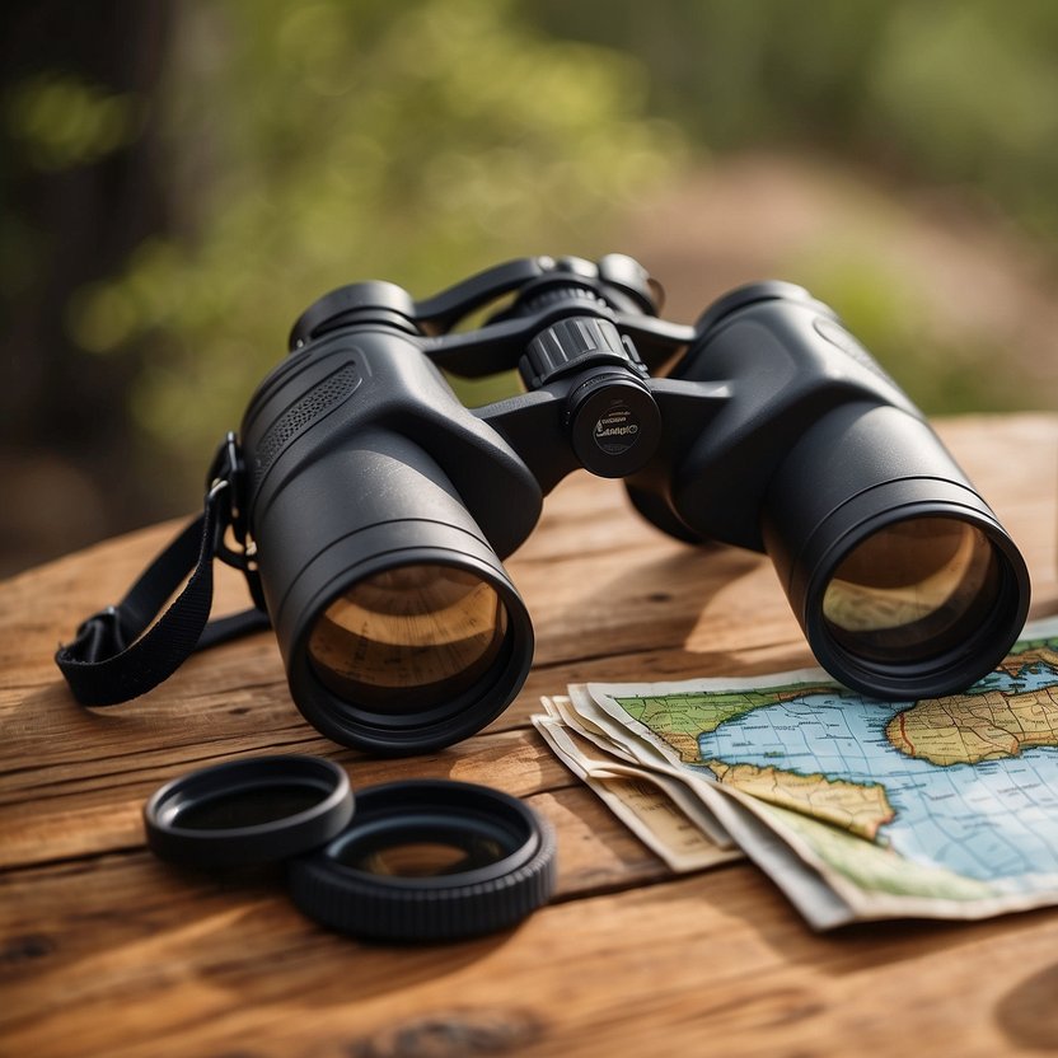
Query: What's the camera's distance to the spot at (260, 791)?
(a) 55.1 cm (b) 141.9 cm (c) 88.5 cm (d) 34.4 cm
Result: a
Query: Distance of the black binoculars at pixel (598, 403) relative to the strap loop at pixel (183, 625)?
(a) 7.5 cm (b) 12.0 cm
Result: b
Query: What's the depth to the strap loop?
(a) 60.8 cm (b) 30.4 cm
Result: a
